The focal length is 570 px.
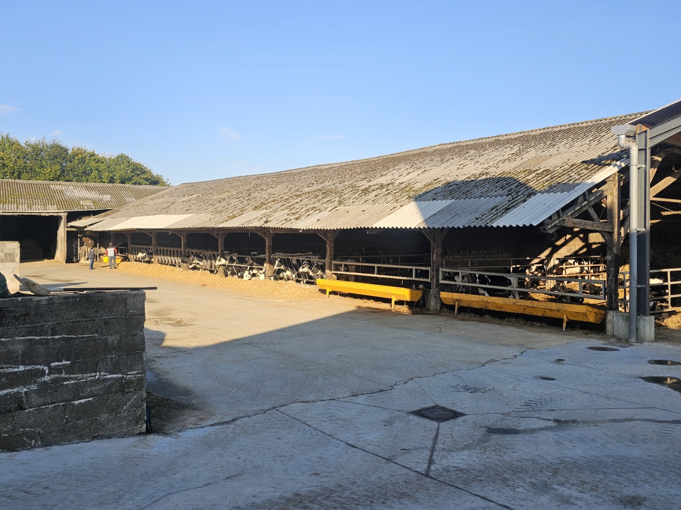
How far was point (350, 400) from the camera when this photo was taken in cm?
739

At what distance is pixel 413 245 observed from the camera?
22674 millimetres

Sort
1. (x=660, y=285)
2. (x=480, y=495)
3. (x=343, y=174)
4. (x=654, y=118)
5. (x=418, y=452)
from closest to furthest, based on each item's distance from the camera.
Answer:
1. (x=480, y=495)
2. (x=418, y=452)
3. (x=654, y=118)
4. (x=660, y=285)
5. (x=343, y=174)

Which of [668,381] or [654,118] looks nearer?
[668,381]

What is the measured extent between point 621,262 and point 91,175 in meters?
72.5

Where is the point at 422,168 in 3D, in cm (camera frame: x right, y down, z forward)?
(321, -336, 2210)

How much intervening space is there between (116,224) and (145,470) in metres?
29.8

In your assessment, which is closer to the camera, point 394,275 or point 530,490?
point 530,490

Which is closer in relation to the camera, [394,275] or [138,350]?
[138,350]

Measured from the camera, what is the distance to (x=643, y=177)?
11.6m

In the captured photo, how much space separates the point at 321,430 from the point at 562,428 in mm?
2640

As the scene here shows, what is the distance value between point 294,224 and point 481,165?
6.66 metres

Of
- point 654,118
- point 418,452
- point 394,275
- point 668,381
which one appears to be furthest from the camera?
point 394,275

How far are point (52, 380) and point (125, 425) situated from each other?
857mm

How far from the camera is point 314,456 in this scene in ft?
18.1

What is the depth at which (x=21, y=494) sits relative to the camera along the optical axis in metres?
4.55

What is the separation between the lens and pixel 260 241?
95.8 ft

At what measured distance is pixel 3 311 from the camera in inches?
209

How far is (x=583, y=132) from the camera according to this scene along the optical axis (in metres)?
18.0

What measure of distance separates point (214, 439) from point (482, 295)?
10.9 m

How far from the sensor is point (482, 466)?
5206mm

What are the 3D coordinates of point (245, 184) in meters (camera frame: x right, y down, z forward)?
(-5.66, -4.25, 34.53)

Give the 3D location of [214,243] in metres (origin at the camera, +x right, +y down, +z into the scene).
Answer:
(-6.63, -0.62, 30.73)
